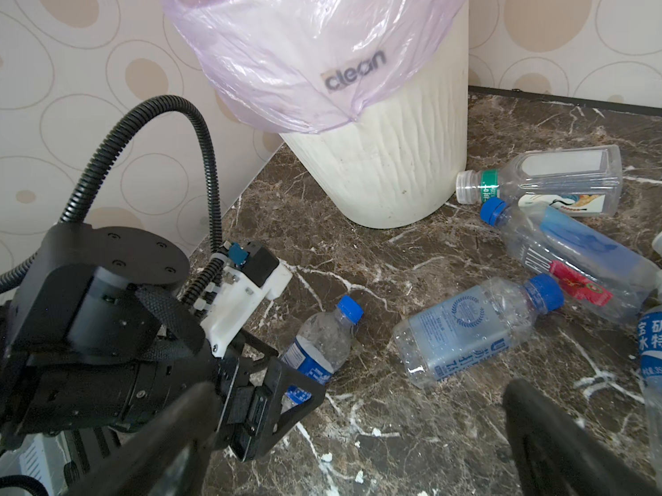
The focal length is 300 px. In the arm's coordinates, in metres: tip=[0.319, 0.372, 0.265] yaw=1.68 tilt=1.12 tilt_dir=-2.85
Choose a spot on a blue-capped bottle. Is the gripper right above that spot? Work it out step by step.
Blue-capped bottle: at (317, 352)
Spot straight below the gripper: (449, 434)
Error right in the image ≈ -0.114 m
Error up in the image ≈ 0.066 m
Image right, in the arm's axes = (cos(yaw), sin(yaw)) = (cos(1.68), sin(1.68)) = (-0.109, 0.994)
Image up, in the arm's axes = (-sin(yaw), cos(yaw)) = (-0.994, -0.109)
Move = error right * image right + error up * image up = -0.114 * (-0.109, 0.994) + 0.066 * (-0.994, -0.109) = (-0.053, -0.121) m
Goal = tip + move = (0.319, 0.372) + (-0.053, -0.121) = (0.266, 0.251) m
Length of the move = sqrt((-0.053)^2 + (-0.121)^2) = 0.132 m
Lined up (within 0.02 m)? 0.132 >= 0.02, so no
